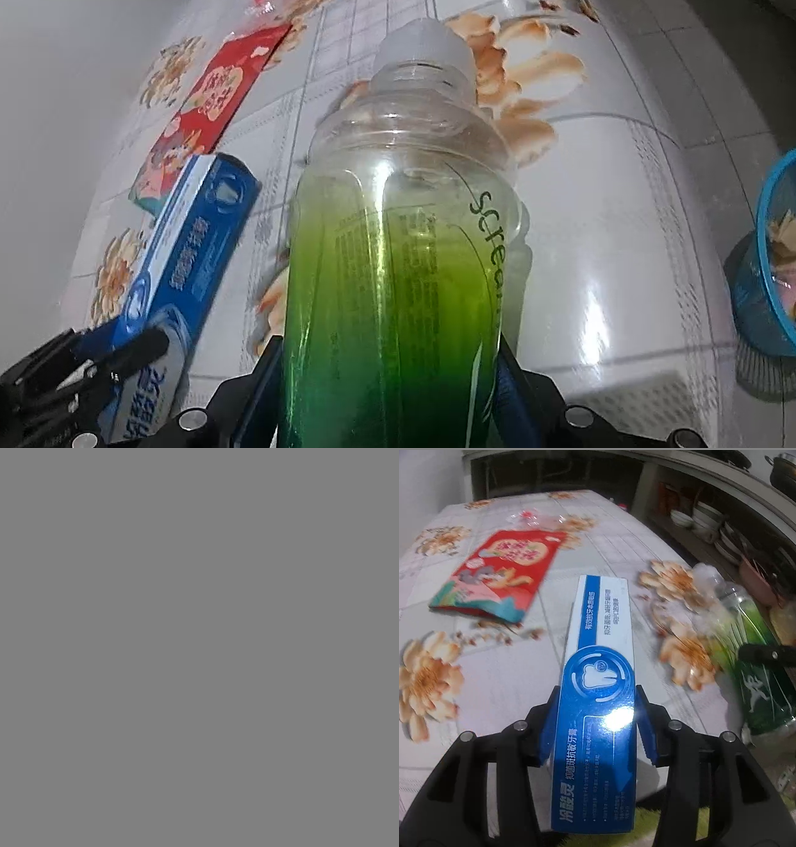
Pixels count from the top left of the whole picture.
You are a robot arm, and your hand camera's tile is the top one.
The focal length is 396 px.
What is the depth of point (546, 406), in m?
0.08
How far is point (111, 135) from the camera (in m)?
0.50
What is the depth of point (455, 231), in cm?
9.1
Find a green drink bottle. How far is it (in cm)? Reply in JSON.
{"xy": [394, 310], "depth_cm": 8.5}
